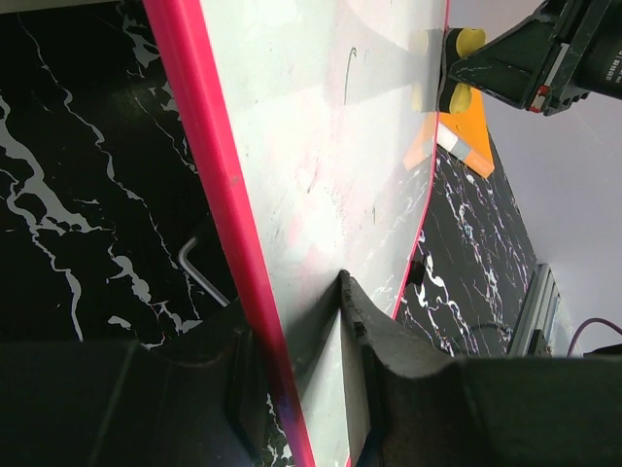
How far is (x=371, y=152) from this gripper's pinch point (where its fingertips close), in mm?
63

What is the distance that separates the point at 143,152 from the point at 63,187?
0.158 feet

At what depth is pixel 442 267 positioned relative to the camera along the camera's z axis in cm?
45.0

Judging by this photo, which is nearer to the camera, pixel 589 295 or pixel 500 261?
pixel 500 261

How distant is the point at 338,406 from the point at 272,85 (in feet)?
0.440

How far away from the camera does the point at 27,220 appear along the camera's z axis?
0.171 metres

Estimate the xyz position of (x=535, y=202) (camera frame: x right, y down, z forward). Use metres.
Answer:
(0.444, -0.068, 0.747)

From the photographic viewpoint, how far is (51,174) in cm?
18.2

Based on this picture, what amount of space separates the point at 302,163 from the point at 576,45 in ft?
0.852

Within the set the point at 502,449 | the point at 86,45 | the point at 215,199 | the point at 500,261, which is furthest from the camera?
the point at 500,261

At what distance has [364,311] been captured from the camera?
0.105 m

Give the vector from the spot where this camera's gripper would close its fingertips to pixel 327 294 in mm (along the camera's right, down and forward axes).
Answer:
(7, 0, -20)

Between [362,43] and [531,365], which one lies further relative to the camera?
[362,43]

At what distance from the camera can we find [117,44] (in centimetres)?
22.0

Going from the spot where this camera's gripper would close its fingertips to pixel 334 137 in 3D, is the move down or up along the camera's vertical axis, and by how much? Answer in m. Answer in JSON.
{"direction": "up", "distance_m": 0.050}

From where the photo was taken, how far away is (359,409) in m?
0.083

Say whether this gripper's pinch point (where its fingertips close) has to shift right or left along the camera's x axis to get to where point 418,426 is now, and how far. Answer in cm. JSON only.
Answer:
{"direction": "right", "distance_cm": 1.7}

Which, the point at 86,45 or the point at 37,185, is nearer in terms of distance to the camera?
the point at 37,185

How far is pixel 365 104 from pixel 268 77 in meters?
0.076

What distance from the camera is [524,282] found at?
2.164ft

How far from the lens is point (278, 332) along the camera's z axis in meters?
0.098

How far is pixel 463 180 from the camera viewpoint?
0.555 meters

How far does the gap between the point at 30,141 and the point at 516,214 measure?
74.4 cm

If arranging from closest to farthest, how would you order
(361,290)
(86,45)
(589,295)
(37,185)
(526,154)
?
(361,290), (37,185), (86,45), (526,154), (589,295)

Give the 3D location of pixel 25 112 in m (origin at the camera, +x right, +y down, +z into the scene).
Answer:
(-0.138, -0.060, 0.180)

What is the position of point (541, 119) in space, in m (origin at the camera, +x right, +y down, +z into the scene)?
(0.416, -0.214, 0.680)

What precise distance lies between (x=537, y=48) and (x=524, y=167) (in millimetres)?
511
